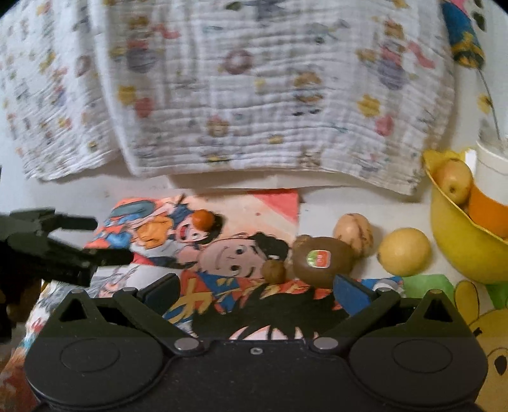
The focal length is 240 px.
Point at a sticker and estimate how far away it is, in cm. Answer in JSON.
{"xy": [321, 260], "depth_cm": 22.1}
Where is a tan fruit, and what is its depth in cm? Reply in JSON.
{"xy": [354, 233], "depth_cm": 24.6}
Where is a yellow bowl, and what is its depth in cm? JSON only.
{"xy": [457, 250], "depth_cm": 19.1}
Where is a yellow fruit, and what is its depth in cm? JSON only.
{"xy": [404, 251], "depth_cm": 21.2}
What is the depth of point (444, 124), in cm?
22.1
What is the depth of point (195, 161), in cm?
31.3
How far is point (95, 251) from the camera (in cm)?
16.7
